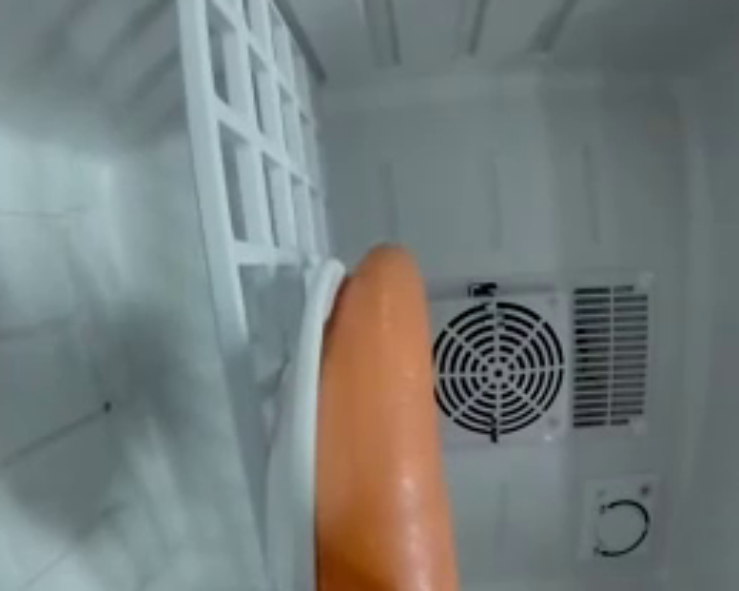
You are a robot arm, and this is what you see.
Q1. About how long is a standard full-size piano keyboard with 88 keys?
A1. It is about 1.2 metres long.

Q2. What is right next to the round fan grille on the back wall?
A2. A rectangular slatted vent

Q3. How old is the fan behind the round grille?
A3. Can't tell from the photo

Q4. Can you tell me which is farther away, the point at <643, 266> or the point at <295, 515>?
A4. The point at <643, 266>

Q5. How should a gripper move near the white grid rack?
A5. Move slowly and keep clear of the bars so nothing catches in the openings.

